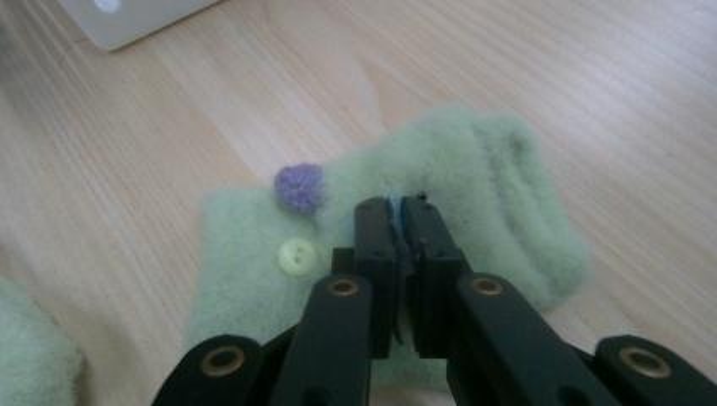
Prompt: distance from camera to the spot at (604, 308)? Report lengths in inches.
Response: 4.6 in

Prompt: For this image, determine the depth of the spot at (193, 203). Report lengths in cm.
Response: 13.1 cm

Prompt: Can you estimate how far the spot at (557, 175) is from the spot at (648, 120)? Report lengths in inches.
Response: 2.1 in

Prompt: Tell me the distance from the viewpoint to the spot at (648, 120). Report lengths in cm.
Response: 15.3 cm

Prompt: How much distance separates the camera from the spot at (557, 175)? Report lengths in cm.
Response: 14.0 cm

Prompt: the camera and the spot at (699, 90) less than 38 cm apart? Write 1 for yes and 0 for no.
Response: 1

